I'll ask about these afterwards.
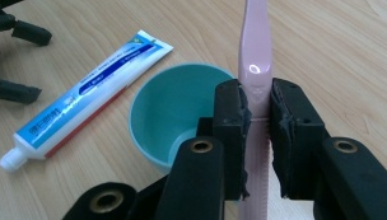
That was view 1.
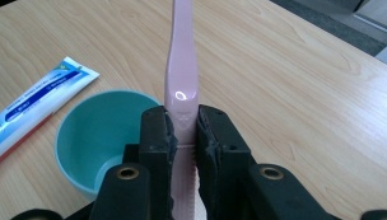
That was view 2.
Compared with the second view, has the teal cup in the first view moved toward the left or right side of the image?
right
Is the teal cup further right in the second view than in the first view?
no
